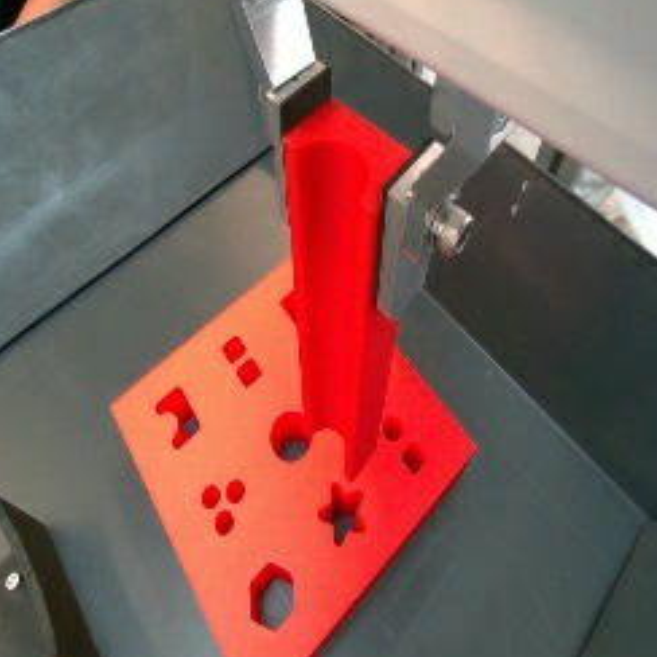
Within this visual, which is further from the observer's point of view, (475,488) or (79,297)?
(79,297)

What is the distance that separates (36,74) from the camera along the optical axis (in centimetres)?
45.3

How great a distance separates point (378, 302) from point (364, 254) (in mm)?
15

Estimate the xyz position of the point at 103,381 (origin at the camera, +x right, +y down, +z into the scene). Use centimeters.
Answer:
(-23.3, 4.1, 43.0)

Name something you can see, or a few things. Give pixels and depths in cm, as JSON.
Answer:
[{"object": "bar", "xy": [335, 310], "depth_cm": 16.4}, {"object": "grip", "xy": [354, 170], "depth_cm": 12.5}, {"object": "floor", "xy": [286, 445], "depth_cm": 38.9}]

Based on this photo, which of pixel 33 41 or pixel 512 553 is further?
pixel 33 41

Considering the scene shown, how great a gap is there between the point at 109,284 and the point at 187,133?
0.560ft

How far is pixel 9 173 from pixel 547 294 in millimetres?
551

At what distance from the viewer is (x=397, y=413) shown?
14.34 inches

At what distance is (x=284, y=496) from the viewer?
0.333 metres

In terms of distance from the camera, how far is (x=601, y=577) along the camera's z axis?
354mm

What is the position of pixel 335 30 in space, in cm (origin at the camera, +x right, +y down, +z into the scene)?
(0.7, -24.5, 45.9)

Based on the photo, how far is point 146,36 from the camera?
0.502m

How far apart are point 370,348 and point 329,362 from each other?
0.030m

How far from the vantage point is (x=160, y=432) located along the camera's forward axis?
1.168ft

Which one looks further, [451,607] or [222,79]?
[222,79]

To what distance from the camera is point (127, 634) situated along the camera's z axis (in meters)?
0.336

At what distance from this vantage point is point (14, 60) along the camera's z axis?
0.445m
